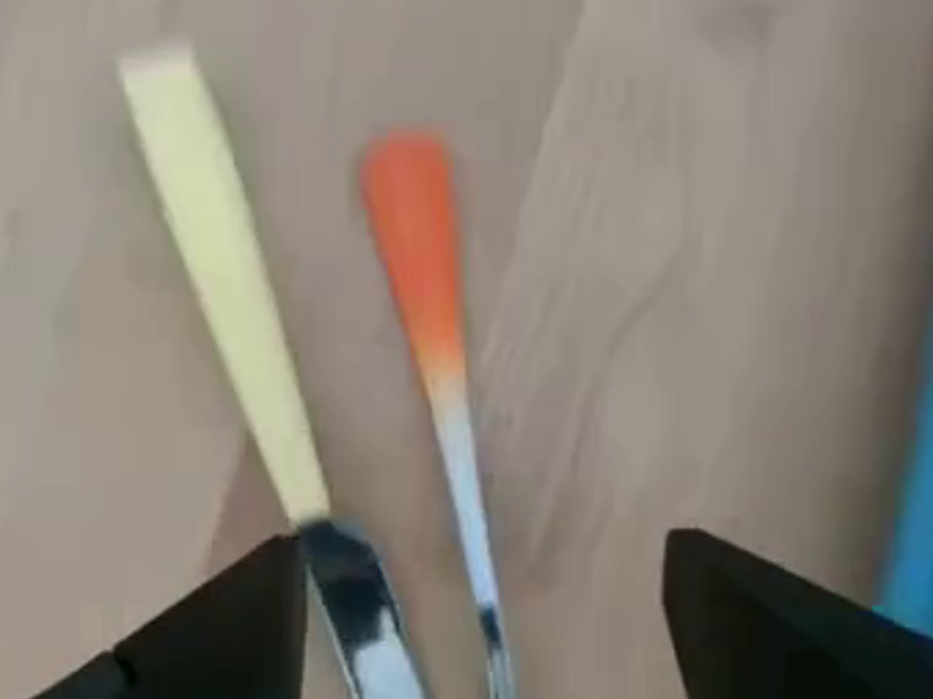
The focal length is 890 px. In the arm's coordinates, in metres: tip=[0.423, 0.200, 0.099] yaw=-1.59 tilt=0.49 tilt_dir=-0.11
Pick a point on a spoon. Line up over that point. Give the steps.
Spoon: pixel (455, 477)
Going straight down, the gripper lands at: (421, 551)
Gap right in the picture ≈ 0.008 m
Gap up in the picture ≈ 0.017 m
Picture right, in the arm's axes = (cos(yaw), sin(yaw)) = (cos(-1.59), sin(-1.59)) = (-0.019, -1.000)
Picture up, in the arm's axes = (-sin(yaw), cos(yaw)) = (1.000, -0.019)
Move = gap right × picture right + gap up × picture up = 0.008 × (-0.019, -1.000) + 0.017 × (1.000, -0.019) = (0.017, -0.008) m
Goal = tip + move = (0.423, 0.200) + (0.017, -0.008) = (0.440, 0.192) m
Length of the move = √(0.017² + (-0.008)²) = 0.019 m
Lined up before moving (within 0.02 m)? 0.019 < 0.02, so yes
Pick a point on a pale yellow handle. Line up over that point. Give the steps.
Pale yellow handle: pixel (218, 273)
Going straight down, the gripper lands at: (421, 551)
Gap right in the picture ≈ -0.046 m
Gap up in the picture ≈ 0.062 m
Picture right, in the arm's axes = (cos(yaw), sin(yaw)) = (cos(-1.59), sin(-1.59)) = (-0.019, -1.000)
Picture up, in the arm's axes = (-sin(yaw), cos(yaw)) = (1.000, -0.019)
Move = gap right × picture right + gap up × picture up = -0.046 × (-0.019, -1.000) + 0.062 × (1.000, -0.019) = (0.063, 0.045) m
Goal = tip + move = (0.423, 0.200) + (0.063, 0.045) = (0.486, 0.245) m
Length of the move = √(0.063² + 0.045²) = 0.077 m
Lined up before moving (within 0.02 m)? 0.077 ≥ 0.02, so no
